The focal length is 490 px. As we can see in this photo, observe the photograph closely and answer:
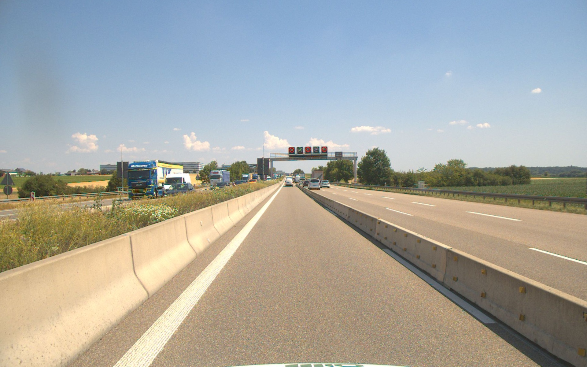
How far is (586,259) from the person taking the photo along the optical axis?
1006 centimetres

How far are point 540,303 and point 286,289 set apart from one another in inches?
138

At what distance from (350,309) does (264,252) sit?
16.2 feet

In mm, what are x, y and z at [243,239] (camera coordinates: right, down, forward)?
(-1454, 1482, 13052)

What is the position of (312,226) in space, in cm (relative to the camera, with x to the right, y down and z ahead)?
(48, 150, 1703)

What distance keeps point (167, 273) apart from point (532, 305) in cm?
500

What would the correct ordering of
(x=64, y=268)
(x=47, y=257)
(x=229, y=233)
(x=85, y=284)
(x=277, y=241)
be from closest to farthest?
(x=64, y=268), (x=85, y=284), (x=47, y=257), (x=277, y=241), (x=229, y=233)

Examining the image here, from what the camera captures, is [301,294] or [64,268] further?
[301,294]

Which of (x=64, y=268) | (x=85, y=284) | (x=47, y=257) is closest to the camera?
(x=64, y=268)

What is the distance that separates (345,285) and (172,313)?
2.73m

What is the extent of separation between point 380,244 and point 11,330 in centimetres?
957

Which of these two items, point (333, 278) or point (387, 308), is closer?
point (387, 308)

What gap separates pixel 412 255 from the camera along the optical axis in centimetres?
956

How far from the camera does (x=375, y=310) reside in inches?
238

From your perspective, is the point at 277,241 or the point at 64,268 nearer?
the point at 64,268

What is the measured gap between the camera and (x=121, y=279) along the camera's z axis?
230 inches

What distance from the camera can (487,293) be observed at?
19.0 feet

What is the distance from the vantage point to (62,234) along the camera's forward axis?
6.09 meters

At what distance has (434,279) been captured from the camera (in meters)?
7.87

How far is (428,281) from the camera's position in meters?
7.72

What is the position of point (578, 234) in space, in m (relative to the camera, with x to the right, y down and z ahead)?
(8.56, 1.56, 15.09)

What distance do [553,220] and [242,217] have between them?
12.7 m

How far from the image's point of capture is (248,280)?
770cm
